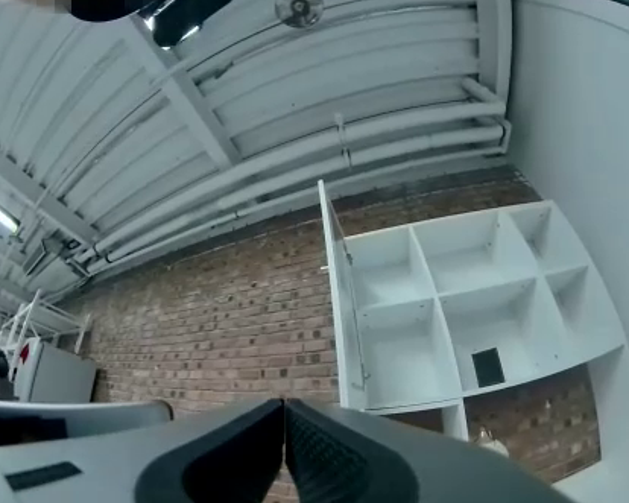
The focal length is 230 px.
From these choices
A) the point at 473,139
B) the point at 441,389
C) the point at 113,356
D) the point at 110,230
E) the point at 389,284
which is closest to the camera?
the point at 441,389

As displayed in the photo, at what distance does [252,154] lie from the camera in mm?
1666

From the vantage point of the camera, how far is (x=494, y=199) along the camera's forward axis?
4.034ft

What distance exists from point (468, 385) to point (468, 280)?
44.6 cm

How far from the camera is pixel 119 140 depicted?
1366 millimetres

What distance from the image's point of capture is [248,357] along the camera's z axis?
105.9 cm

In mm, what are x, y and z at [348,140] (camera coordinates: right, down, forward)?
(191, -608, 1228)

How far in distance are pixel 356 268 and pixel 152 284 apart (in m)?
1.70

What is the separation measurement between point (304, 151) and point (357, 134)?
0.30m

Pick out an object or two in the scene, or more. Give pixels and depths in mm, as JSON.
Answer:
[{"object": "panel", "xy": [336, 303], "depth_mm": 470}]

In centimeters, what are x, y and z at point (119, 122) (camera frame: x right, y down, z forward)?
(-136.7, -100.8, 125.4)

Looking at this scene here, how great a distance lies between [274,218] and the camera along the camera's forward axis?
1677 millimetres

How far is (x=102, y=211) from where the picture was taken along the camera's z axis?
182.1 cm

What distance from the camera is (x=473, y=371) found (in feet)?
2.31

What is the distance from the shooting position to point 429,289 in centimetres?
74.0

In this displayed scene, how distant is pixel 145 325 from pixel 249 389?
110.2 cm

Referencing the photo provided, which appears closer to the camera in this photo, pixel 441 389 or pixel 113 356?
pixel 441 389

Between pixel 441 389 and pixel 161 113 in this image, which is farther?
pixel 161 113
